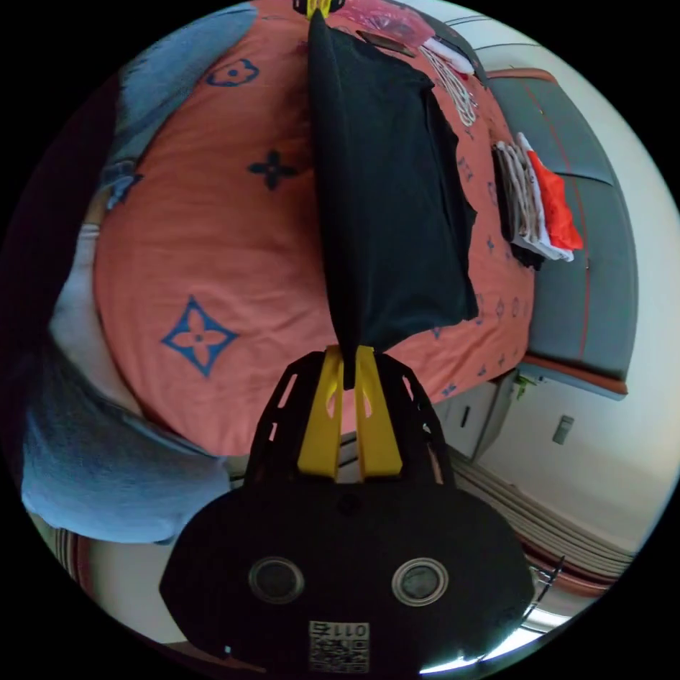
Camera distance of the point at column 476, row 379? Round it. Roughly 59 centimeters.
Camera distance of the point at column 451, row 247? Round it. Roughly 36 centimeters.
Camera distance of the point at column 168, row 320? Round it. Roughly 20 centimeters.
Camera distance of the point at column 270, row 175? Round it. Roughly 21 centimeters.
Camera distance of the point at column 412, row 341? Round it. Roughly 39 centimeters.
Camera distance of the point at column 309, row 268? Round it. Roughly 27 centimeters.
